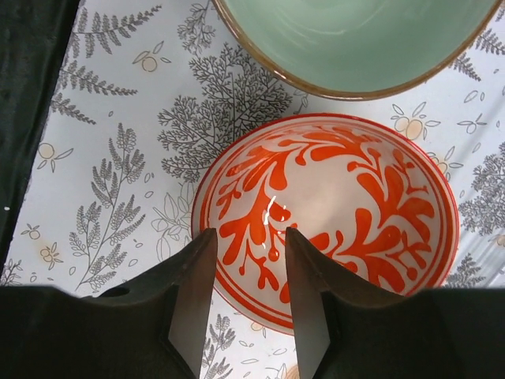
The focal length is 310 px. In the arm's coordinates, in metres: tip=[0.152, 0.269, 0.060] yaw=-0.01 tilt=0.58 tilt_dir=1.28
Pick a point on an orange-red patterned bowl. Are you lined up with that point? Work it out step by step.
Orange-red patterned bowl: at (341, 178)
Where the gripper would land: (242, 212)
Offset right in the picture ≈ 0.058 m
Offset up in the picture ≈ 0.018 m
Picture right, in the arm's axes = (cos(yaw), sin(yaw)) = (cos(-0.01), sin(-0.01)) = (1.000, -0.010)
Picture up, in the arm's axes = (-sin(yaw), cos(yaw)) = (0.010, 1.000)
Move = offset right * picture right + offset up * picture up = 0.058 * (1.000, -0.010) + 0.018 * (0.010, 1.000) = (0.058, 0.017) m
New position = tip + move = (0.152, 0.269) + (0.058, 0.017) = (0.210, 0.286) m
Length of the move = sqrt(0.058^2 + 0.017^2) = 0.060 m
Lined up (within 0.02 m)? 0.060 >= 0.02, so no
